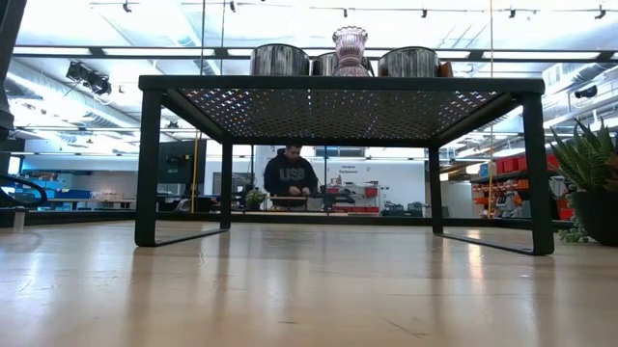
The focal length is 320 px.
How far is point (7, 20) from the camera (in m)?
0.401
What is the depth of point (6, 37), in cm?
40.5
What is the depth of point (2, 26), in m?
0.394
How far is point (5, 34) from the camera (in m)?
0.402
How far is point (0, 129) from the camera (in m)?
0.413
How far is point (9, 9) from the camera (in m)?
0.400
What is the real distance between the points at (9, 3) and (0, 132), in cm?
16.5
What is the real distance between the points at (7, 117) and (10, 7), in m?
0.140
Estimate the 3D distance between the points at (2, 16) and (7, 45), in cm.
3.5
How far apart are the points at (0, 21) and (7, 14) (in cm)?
1.4
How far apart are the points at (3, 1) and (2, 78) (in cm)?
9.5
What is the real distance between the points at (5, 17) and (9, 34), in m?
0.021
